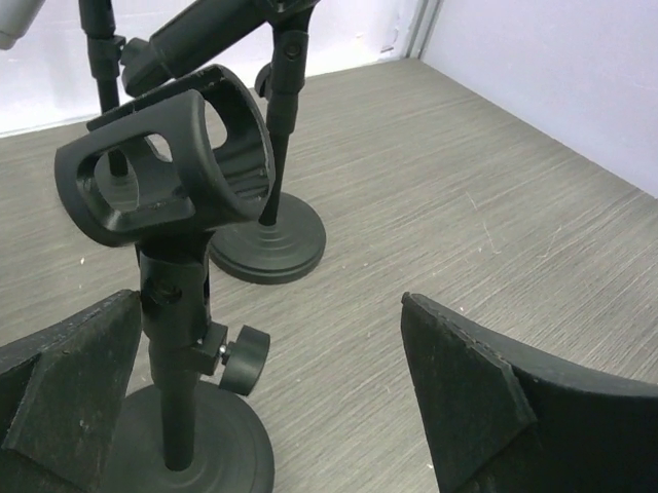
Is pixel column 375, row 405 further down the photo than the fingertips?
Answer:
Yes.
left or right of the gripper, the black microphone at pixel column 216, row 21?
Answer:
Left, that's it.
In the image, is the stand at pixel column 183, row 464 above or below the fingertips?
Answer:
In the image, the stand at pixel column 183, row 464 is below the fingertips.
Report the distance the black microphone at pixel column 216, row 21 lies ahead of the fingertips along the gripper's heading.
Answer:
I'd say 19 cm.
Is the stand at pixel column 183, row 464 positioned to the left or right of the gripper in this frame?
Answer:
Left.
